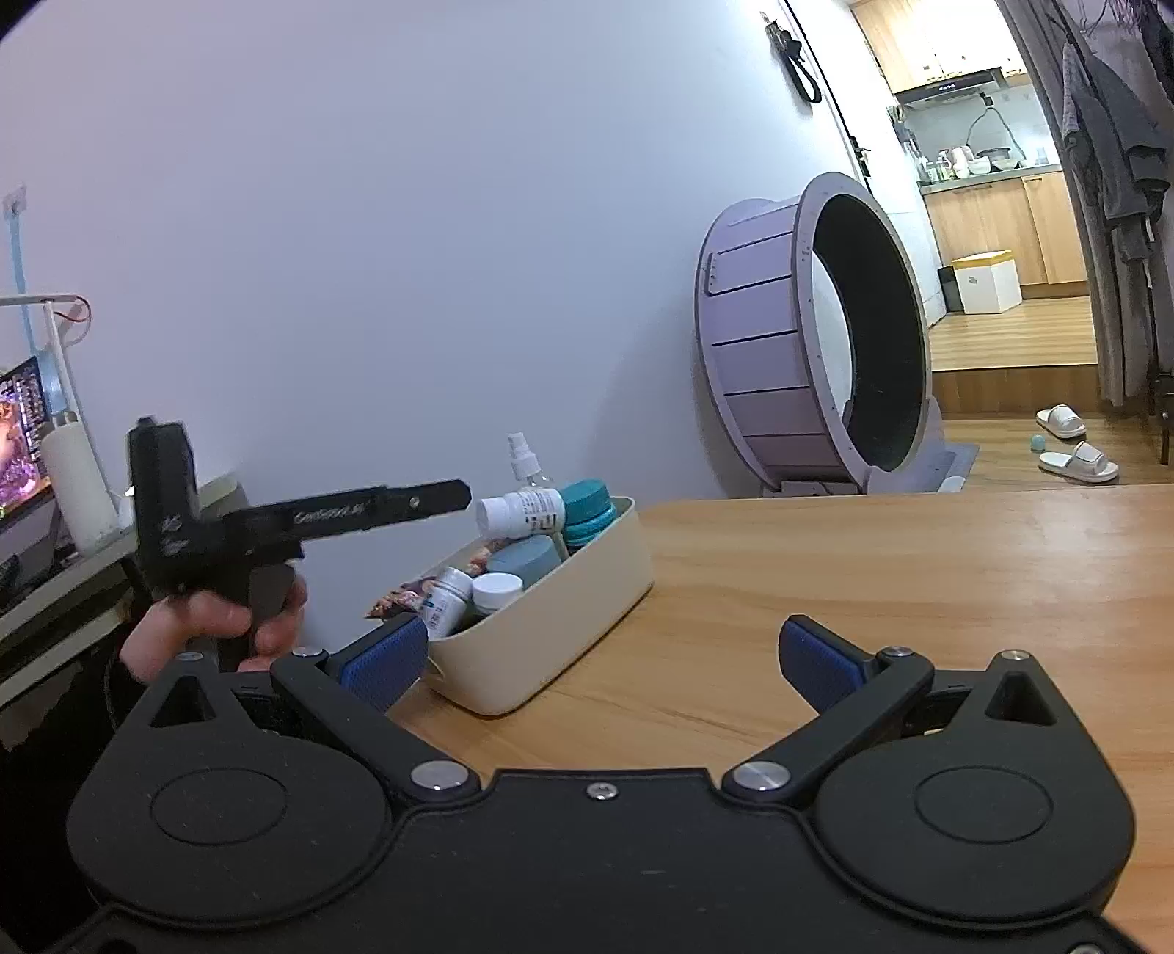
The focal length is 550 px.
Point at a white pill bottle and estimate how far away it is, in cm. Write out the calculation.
Location: (518, 512)
Edge pixels: (477, 522), (564, 506)
Size in pixels = sqrt((564 - 477)^2 + (522 - 506)^2) = 88 px
Actual size: about 6.3 cm
Distance from the camera = focal length * actual size / size in pixels = 550 * 6.3 / 88 = 39.4 cm
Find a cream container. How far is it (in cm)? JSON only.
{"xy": [558, 646], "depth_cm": 34.9}
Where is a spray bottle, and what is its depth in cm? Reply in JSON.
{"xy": [525, 459], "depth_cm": 46.2}
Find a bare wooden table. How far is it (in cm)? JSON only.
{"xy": [880, 573], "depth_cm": 33.0}
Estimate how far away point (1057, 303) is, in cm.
207.1
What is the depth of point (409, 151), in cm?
86.1
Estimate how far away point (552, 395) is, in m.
1.097
